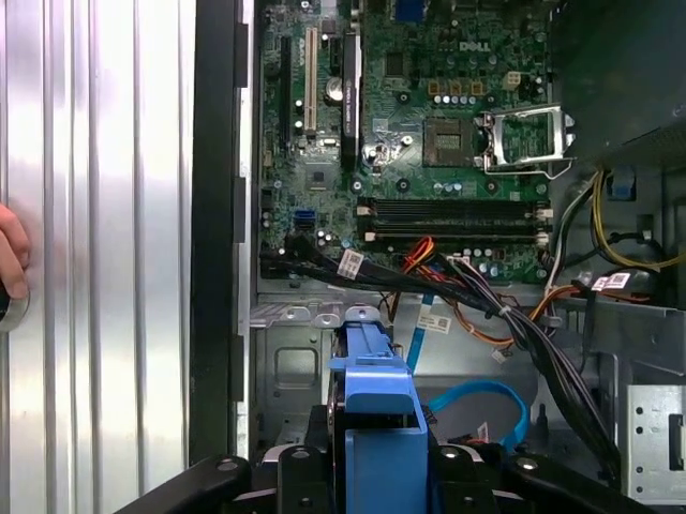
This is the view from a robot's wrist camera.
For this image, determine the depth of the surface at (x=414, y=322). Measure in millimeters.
367
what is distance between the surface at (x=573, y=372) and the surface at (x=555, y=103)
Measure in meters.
0.211
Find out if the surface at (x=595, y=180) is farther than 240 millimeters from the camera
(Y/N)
Y.
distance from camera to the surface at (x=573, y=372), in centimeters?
27.7
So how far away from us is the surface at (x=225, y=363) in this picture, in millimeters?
199
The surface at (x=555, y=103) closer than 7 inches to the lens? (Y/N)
N.
